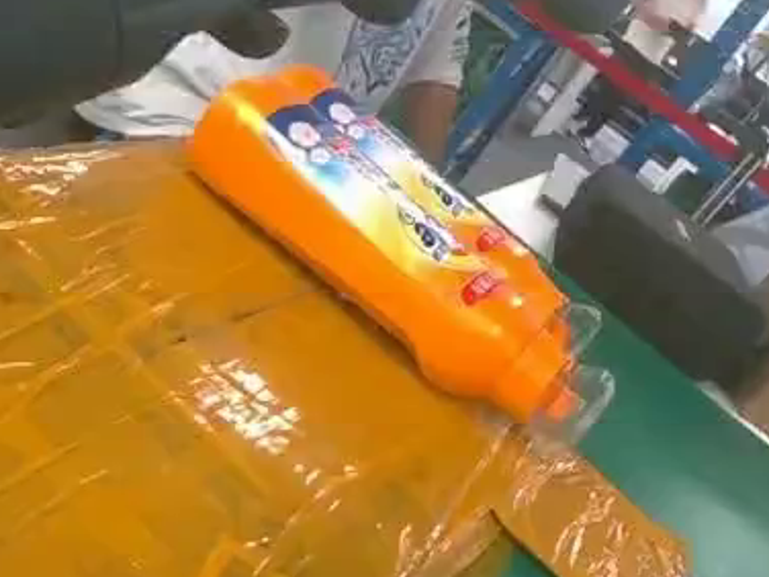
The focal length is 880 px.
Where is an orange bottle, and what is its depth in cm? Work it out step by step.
Position in the image: (487, 334)
Opposite edges: (206, 114), (597, 410)
Size in the image = sqrt((597 - 206)^2 + (410 - 114)^2) = 490 px
Physical size: about 29.5 cm
Depth = focal length * physical size / size in the image = 880 * 29.5 / 490 = 53.0 cm
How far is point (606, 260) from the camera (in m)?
0.91
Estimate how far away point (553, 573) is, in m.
0.45
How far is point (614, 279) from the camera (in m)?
0.90
